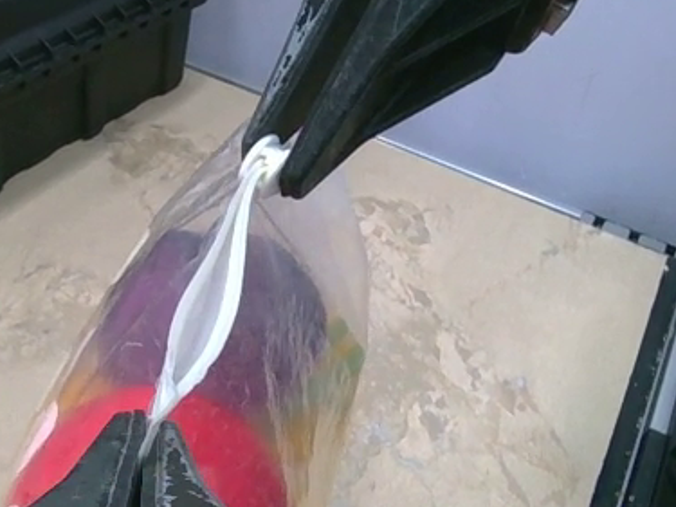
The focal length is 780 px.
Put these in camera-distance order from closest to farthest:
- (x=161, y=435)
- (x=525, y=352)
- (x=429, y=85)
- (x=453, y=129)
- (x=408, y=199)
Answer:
(x=161, y=435), (x=429, y=85), (x=525, y=352), (x=408, y=199), (x=453, y=129)

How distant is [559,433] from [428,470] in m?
0.095

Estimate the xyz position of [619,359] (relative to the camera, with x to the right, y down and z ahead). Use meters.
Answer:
(0.187, 0.074, 0.571)

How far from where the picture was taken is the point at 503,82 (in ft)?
2.393

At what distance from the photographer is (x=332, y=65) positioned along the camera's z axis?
0.206m

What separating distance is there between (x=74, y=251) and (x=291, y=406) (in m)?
0.360

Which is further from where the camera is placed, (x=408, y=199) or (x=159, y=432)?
(x=408, y=199)

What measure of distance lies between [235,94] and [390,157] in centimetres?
16.3

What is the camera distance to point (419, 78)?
227 millimetres

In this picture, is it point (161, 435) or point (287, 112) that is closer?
point (161, 435)

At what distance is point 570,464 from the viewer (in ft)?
1.605

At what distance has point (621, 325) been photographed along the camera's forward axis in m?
0.600

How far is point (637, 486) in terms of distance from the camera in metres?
0.483

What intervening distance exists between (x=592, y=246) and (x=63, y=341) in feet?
1.395

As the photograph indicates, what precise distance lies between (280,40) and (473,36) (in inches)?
23.15

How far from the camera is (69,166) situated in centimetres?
61.4

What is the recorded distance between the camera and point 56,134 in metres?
0.609

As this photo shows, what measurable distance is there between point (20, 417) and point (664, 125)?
1.825 feet

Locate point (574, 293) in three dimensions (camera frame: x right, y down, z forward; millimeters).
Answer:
(170, 31, 619)

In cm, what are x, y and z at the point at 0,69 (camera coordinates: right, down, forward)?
(-22.3, -12.3, 49.2)

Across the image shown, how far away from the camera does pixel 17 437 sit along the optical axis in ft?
1.349

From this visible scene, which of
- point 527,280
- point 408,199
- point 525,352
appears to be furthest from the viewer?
point 408,199
